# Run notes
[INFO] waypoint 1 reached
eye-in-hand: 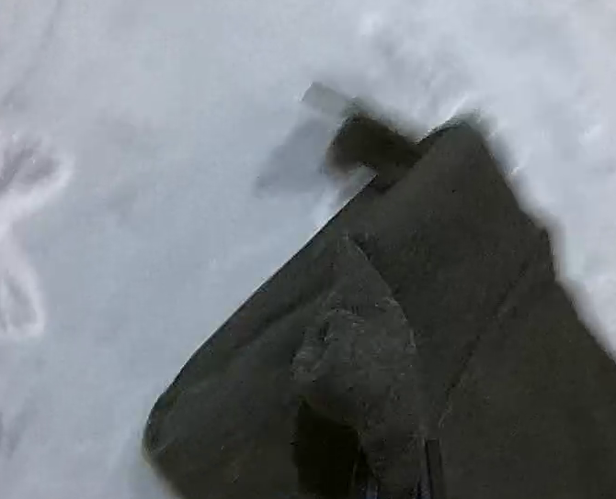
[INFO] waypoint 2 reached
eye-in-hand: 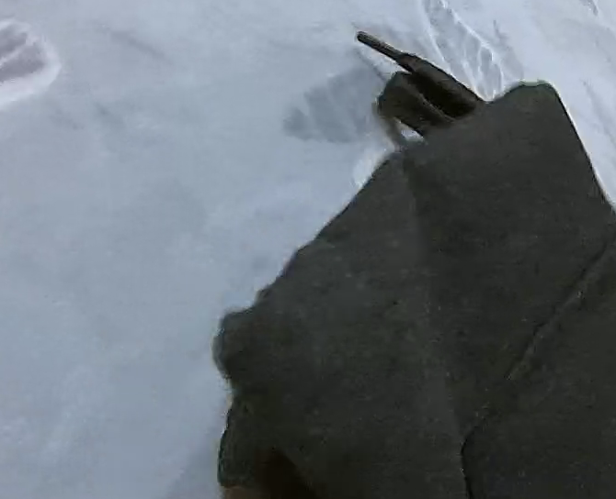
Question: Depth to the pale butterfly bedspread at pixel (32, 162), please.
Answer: 11.2 centimetres.

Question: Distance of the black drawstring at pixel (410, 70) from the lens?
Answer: It's about 17.3 centimetres away.

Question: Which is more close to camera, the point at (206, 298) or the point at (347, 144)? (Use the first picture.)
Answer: The nearer one is the point at (206, 298).

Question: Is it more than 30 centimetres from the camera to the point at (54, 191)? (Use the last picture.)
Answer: No

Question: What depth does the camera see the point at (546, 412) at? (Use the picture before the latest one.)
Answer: Approximately 21.2 centimetres.

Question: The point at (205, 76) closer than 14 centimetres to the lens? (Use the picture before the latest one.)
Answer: No

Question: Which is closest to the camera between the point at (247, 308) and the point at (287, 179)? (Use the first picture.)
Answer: The point at (247, 308), by the look of it.

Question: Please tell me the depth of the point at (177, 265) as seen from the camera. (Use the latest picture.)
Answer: Its depth is about 12.2 centimetres.

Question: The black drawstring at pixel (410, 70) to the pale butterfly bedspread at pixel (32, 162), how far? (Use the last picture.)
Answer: Best guess: 11.5 centimetres.

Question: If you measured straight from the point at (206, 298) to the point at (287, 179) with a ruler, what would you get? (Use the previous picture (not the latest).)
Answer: My estimate is 5.5 centimetres.

